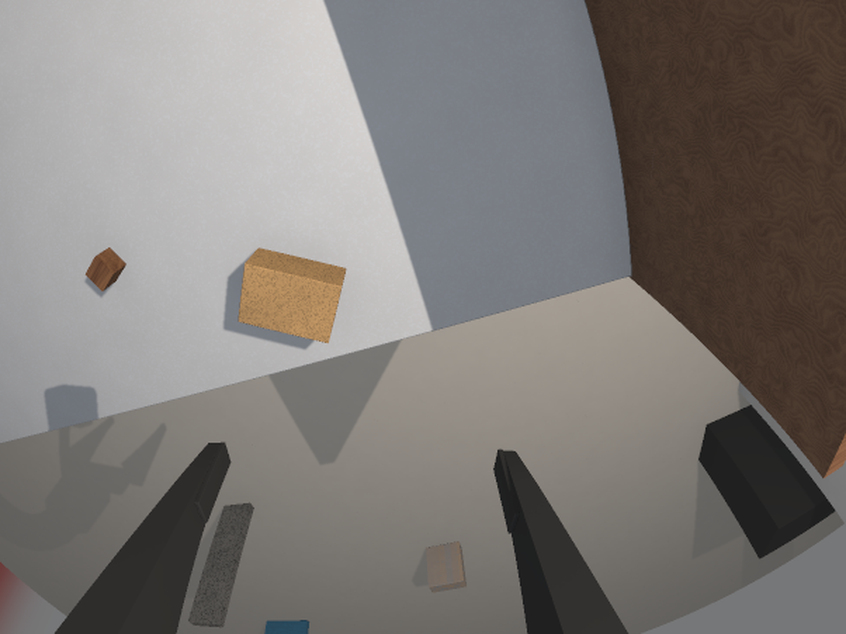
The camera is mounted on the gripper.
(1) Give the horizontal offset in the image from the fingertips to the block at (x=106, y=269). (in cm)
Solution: Left by 27.1 cm
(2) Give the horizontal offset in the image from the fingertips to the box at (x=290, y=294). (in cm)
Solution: Left by 7.6 cm
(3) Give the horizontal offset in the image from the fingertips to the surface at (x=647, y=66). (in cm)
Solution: Right by 19.7 cm
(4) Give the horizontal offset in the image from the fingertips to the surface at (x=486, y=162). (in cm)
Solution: Right by 8.9 cm
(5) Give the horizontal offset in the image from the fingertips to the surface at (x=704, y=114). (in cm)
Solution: Right by 20.7 cm
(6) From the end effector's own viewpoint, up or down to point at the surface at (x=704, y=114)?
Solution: Up
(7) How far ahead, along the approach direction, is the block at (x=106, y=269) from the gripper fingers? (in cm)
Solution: 24.2 cm
